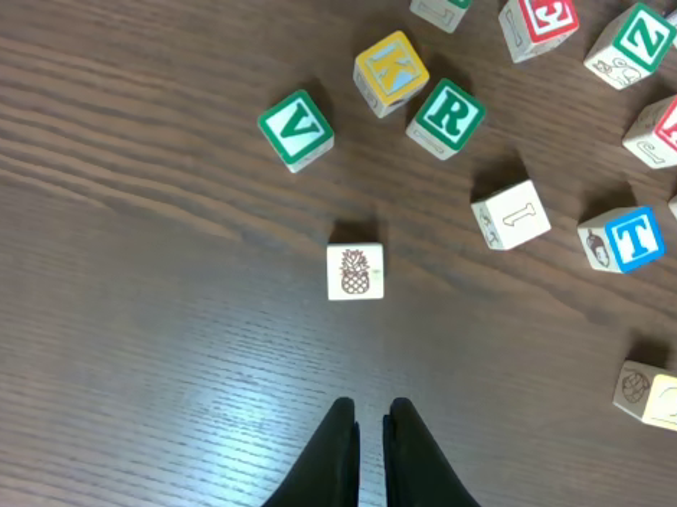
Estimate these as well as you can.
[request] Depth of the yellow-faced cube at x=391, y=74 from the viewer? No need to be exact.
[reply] 0.25 m
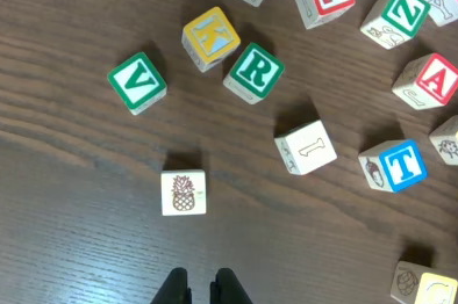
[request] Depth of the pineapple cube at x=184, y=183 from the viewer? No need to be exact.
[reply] 0.26 m
